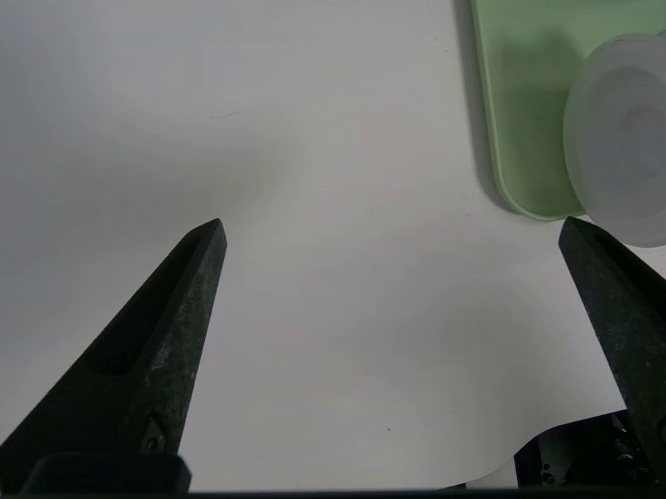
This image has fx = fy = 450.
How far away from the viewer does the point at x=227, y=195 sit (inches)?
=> 11 in.
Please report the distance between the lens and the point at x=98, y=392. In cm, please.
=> 7 cm.
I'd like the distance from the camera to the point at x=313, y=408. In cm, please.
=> 29 cm.
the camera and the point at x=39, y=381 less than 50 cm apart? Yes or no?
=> Yes.
